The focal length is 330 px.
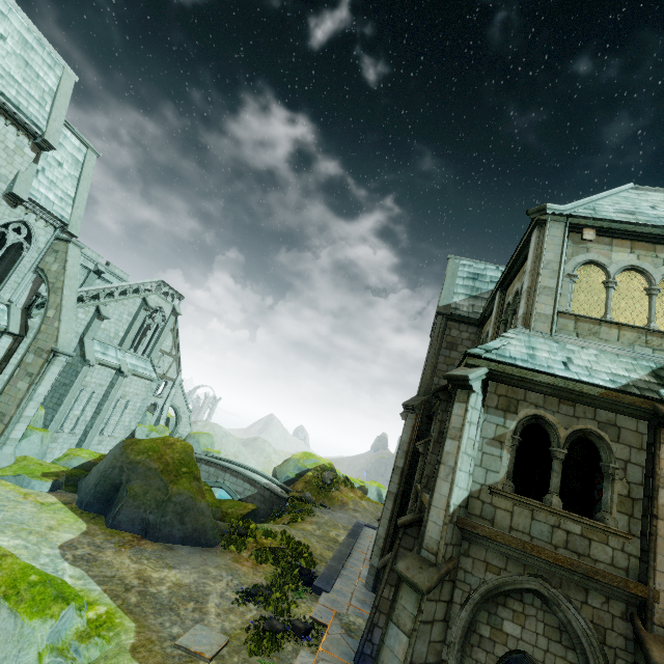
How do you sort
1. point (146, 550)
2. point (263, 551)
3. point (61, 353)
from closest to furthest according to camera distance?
point (146, 550) → point (263, 551) → point (61, 353)

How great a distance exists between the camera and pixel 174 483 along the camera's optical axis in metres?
15.0

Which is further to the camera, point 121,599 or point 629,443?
point 121,599

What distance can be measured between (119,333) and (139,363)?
120 inches

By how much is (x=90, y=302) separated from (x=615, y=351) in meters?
28.4

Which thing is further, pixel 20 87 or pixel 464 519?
pixel 20 87

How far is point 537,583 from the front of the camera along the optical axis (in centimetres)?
658

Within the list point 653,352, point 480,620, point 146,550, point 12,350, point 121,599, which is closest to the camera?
point 480,620

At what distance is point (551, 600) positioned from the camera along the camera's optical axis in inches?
253

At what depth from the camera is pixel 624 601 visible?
6168 mm

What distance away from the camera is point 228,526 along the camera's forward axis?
1662 centimetres

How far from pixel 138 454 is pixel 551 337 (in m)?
17.2

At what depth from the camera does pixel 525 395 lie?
773 cm

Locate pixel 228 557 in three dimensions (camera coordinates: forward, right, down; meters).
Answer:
(14.14, -4.40, 9.61)

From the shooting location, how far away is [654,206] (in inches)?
475

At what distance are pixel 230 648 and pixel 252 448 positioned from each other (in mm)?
73527

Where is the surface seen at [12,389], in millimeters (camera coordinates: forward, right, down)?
(16188, -15555, 2808)

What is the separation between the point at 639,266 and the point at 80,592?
18.1 m

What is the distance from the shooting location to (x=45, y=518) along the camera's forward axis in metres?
12.3

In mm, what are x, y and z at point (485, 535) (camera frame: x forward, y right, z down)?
(6734, 3104, 4135)

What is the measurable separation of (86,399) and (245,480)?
13881 mm

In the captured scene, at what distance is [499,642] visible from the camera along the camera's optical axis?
6.52 meters

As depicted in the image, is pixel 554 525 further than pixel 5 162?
No
